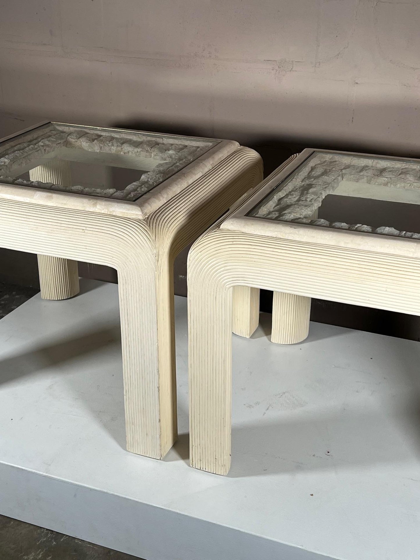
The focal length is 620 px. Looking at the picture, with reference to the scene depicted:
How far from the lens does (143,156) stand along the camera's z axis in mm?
1415

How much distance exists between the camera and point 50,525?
1233mm

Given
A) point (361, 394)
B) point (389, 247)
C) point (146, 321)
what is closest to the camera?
point (389, 247)

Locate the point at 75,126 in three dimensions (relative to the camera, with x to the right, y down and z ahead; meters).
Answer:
(-0.35, -0.40, 1.62)

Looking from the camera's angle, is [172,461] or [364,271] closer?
[364,271]

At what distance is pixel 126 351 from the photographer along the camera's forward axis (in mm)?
1183

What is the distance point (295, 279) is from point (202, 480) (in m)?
0.46

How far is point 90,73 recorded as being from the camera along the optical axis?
177 centimetres

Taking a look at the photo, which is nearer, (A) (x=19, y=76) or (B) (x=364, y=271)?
(B) (x=364, y=271)

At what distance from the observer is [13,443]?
128 centimetres

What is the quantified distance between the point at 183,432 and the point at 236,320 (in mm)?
415

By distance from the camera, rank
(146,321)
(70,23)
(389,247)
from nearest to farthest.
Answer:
(389,247) < (146,321) < (70,23)

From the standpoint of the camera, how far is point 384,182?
4.18ft

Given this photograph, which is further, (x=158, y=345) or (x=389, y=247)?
(x=158, y=345)

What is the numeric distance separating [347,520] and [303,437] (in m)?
0.24

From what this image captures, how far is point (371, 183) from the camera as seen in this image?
1.27 m

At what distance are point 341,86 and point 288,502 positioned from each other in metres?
0.99

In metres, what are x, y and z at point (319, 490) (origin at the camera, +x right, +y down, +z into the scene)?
(0.21, 0.40, 1.17)

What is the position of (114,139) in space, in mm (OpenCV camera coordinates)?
(-232, -340, 1513)

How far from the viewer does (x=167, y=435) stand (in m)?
1.27

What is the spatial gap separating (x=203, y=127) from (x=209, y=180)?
18.4 inches

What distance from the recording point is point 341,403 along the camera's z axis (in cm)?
142

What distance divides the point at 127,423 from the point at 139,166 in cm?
55
